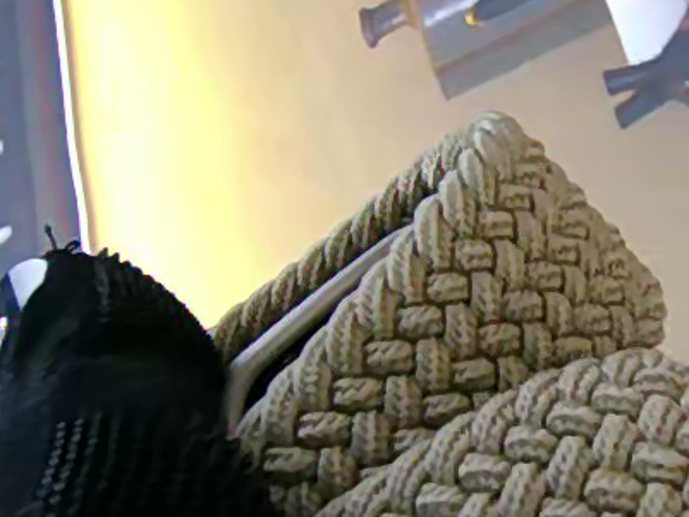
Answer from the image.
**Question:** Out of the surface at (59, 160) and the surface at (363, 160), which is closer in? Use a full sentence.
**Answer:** The nearer to the camera, of the surface at (59, 160) and the surface at (363, 160), is the surface at (363, 160).

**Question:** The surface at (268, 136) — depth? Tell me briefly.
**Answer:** The surface at (268, 136) lies at roughly 49.7cm from the camera.

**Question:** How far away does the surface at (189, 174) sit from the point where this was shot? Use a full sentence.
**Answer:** The camera sees the surface at (189, 174) at a depth of 52.4cm.

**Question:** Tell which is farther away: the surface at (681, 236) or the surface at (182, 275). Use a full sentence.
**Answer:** Of the surface at (681, 236) and the surface at (182, 275), the more remote from the camera is the surface at (182, 275).

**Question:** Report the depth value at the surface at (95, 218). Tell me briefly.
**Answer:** From the lens, the surface at (95, 218) is about 55.8cm away.

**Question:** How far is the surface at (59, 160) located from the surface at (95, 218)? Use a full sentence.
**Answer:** The estimated distance from the surface at (95, 218) to the surface at (59, 160) is 5.1cm.

